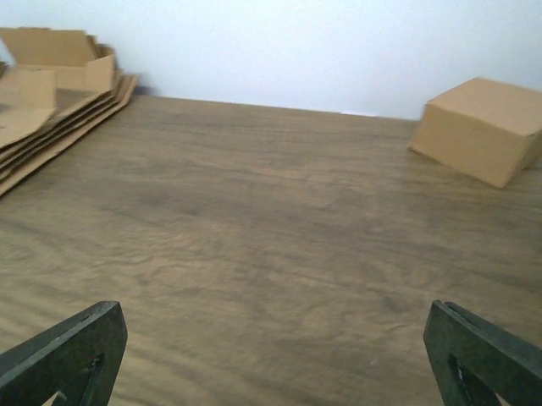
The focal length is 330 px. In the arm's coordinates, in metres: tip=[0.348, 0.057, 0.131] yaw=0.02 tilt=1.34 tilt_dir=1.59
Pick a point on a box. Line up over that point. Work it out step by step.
Box: pixel (480, 128)
Going straight down, the gripper lands: below the picture
Offset right in the picture ~ 0.201 m
Offset up in the picture ~ 0.241 m
Picture right, in the arm's axes = (cos(yaw), sin(yaw)) = (cos(0.02), sin(0.02)) = (1.000, 0.020)
Picture up, in the arm's axes = (-sin(yaw), cos(yaw)) = (-0.020, 1.000)
Move = offset right * picture right + offset up * picture up = 0.201 * (1.000, 0.020) + 0.241 * (-0.020, 1.000) = (0.196, 0.245) m
New position = tip + move = (0.348, 0.057) + (0.196, 0.245) = (0.544, 0.302) m
Distance to move = sqrt(0.196**2 + 0.245**2) = 0.314 m
Lined up already (within 0.02 m)? 0.314 >= 0.02, so no
